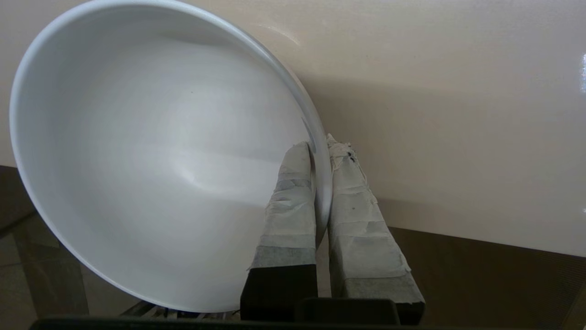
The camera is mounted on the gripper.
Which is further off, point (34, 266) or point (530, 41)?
Point (34, 266).
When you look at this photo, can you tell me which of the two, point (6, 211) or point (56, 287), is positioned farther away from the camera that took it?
Point (56, 287).
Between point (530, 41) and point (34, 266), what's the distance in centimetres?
214cm.
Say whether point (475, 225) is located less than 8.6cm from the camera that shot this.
No.
